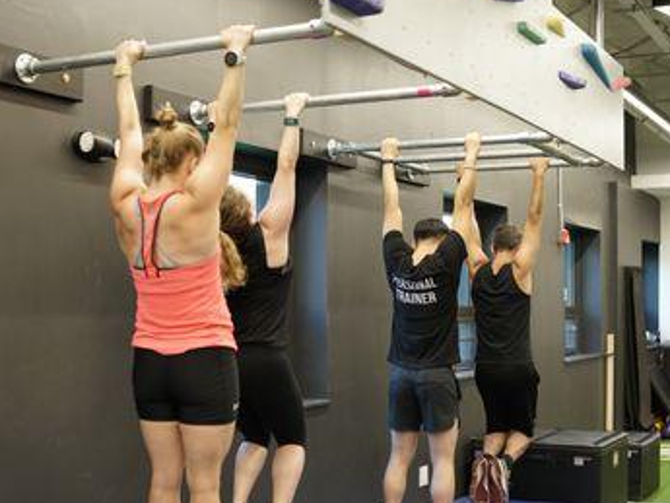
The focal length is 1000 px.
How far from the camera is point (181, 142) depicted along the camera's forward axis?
9.28ft

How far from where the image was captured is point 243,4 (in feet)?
14.6

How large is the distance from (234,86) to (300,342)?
2570 millimetres

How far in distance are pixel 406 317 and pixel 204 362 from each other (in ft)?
5.96

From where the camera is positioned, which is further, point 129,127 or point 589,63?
point 589,63

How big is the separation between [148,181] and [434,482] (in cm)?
223

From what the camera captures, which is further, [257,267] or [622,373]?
[622,373]

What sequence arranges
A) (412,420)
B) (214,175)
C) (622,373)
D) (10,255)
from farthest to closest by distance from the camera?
(622,373), (412,420), (10,255), (214,175)

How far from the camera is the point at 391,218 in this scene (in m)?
4.50

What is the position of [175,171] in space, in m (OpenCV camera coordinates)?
(-0.44, -0.22, 2.82)

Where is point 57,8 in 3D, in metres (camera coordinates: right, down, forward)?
(-0.95, -0.83, 3.49)

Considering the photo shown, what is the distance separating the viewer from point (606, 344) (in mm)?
10019

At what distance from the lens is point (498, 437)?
5.36 m

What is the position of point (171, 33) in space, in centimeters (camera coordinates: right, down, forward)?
(-64, -86, 403)

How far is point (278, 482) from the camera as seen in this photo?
11.7ft

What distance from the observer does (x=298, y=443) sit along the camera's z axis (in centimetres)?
359

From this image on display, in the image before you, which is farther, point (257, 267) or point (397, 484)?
point (397, 484)

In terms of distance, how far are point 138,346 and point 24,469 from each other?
0.76 metres

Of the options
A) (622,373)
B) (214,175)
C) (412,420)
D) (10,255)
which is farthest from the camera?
(622,373)

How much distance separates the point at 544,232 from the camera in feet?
26.7

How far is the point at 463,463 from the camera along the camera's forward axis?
6.59 metres

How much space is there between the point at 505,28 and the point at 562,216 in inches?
200

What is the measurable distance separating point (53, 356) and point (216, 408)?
0.89 meters
